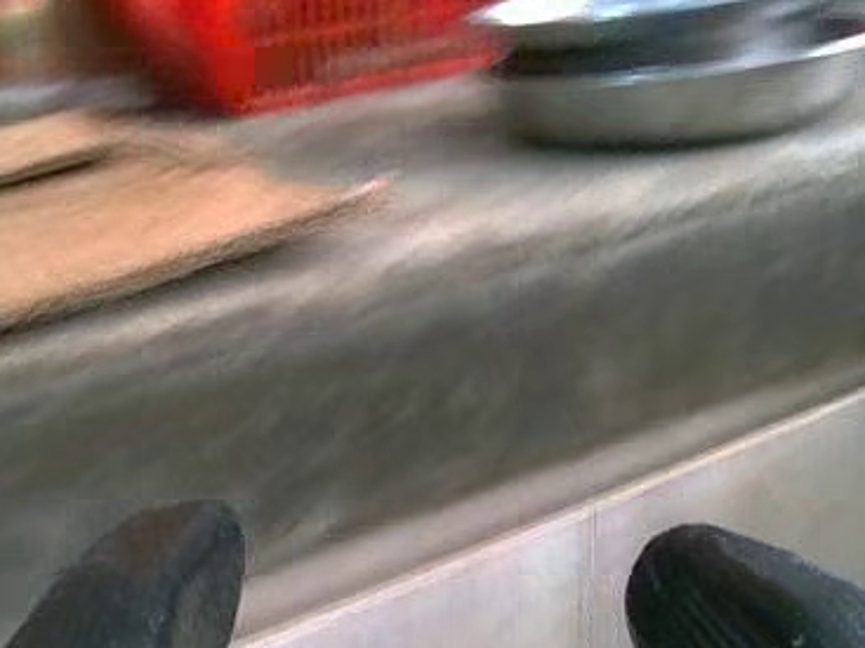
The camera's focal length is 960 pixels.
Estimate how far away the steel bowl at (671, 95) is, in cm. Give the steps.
True size: about 13.4 cm
Endpoints: (507, 122), (861, 65)
Apparent size = sqrt((861 - 507)^2 + (122 - 65)^2) = 359 px
Distance from the camera = focal length * true size / apparent size = 960 * 13.4 / 359 = 35.8 cm
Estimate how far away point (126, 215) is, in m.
0.34
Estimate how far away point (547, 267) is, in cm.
28.8
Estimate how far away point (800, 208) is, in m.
0.32
